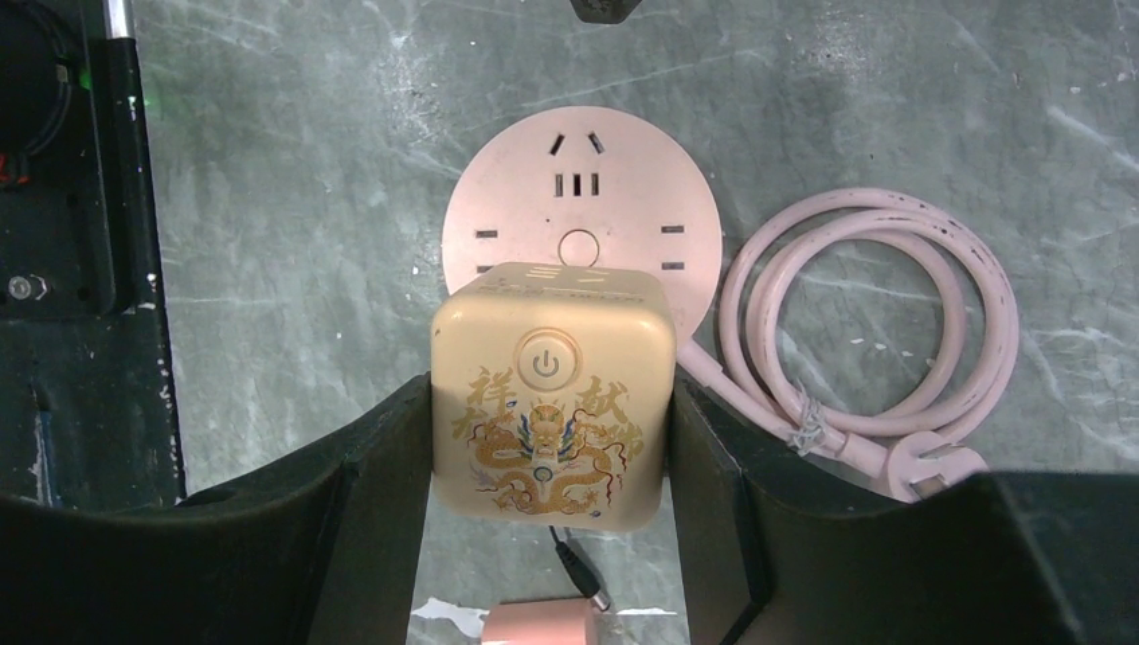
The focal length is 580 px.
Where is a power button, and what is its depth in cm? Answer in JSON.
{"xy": [547, 355], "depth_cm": 13.0}
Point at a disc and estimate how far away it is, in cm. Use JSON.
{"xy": [583, 194], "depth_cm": 20.5}
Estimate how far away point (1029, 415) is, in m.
0.223
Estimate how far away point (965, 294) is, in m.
0.223
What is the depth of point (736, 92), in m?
0.225
